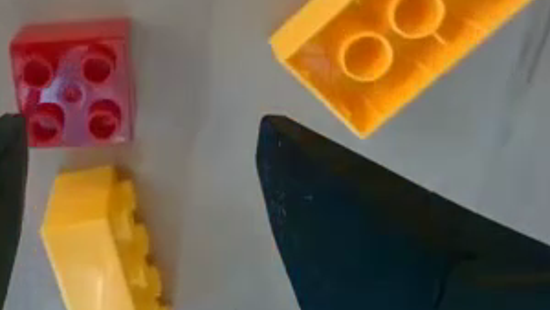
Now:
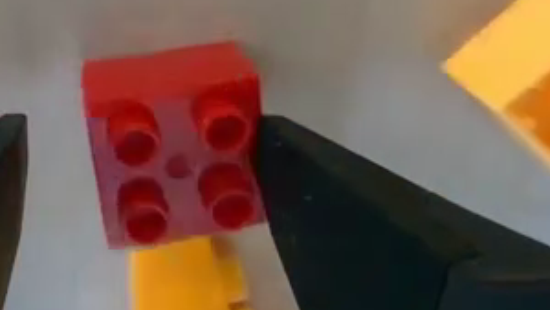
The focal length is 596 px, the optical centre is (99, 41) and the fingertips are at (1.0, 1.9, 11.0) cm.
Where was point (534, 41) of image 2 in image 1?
[312, 18]
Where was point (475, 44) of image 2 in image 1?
[288, 24]
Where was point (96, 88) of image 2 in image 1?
[21, 41]
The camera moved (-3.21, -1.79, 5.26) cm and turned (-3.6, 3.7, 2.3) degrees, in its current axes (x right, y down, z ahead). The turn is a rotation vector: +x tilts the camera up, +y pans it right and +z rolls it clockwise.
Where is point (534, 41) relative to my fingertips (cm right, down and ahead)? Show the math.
Match in image 1: (312, 18)
Lens distortion: small
Without the rotation = (312, 18) rotated by (3.6, -3.7, -2.3) degrees = (269, -26)
Parallax in x = 269 − 534 = -265 px
Pixels from centre = 269 − 99 = 170 px
Depth = (focal length × move right − pixels from centre × move ahead) ÷ parallax = (596 × (-3.21) − 170 × 5.26) ÷ (-265) = (-1913.16 − 894.2) ÷ (-265) = -2807.36 ÷ (-265) = 10.6 cm
Right of the camera = (x − centre x) × depth ÷ focal length = (534 − 99) × 10.6 ÷ 596 = 7.7 cm
Down from the camera = (y − centre y) × depth ÷ focal length = (41 − 41) × 10.6 ÷ 596 = 0.0 cm
From the fingertips = (right, down, depth) − fingertips = (7.7, 0.0, 10.6) − (1.0, 1.9, 11.0) = (6.7, -1.9, -0.4) cm
Between the fingers? no
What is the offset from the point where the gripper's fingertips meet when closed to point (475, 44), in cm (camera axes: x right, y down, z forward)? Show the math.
Match in image 1: (288, 24)
Lens distortion: small
Without the rotation = (288, 24) rotated by (3.6, -3.7, -2.3) degrees = (246, -20)
Parallax in x = 246 − 475 = -229 px
Pixels from centre = 246 − 99 = 147 px
Depth = (focal length × move right − pixels from centre × move ahead) ÷ parallax = (596 × (-3.21) − 147 × 5.26) ÷ (-229) = (-1913.16 − 773.22) ÷ (-229) = -2686.38 ÷ (-229) = 11.7 cm
Right of the camera = (x − centre x) × depth ÷ focal length = (475 − 99) × 11.7 ÷ 596 = 7.4 cm
Down from the camera = (y − centre y) × depth ÷ focal length = (44 − 41) × 11.7 ÷ 596 = 0.1 cm
From the fingertips = (right, down, depth) − fingertips = (7.4, 0.1, 11.7) − (1.0, 1.9, 11.0) = (6.4, -1.8, 0.7) cm
Between the fingers? no
